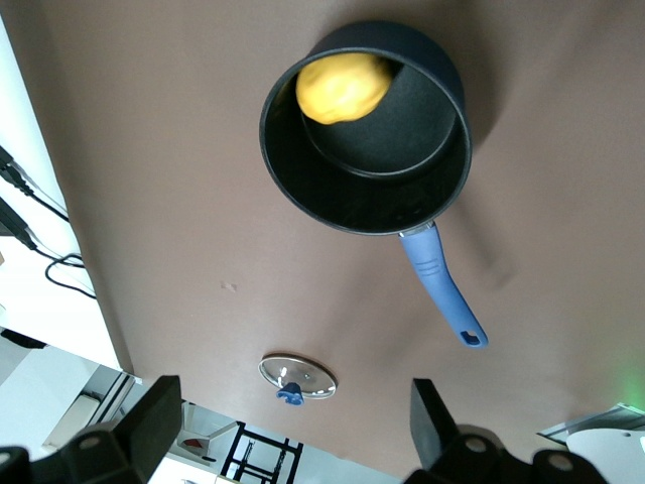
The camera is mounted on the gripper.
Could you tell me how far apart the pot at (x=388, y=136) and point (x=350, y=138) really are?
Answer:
about 39 mm
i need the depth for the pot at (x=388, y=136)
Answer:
about 380 mm
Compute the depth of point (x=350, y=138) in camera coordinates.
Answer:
about 392 mm
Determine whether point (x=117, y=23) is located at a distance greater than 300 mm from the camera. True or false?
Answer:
true
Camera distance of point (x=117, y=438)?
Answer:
about 114 mm
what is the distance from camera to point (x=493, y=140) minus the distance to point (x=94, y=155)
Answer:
about -163 mm
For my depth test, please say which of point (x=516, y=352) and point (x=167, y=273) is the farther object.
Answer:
point (x=167, y=273)
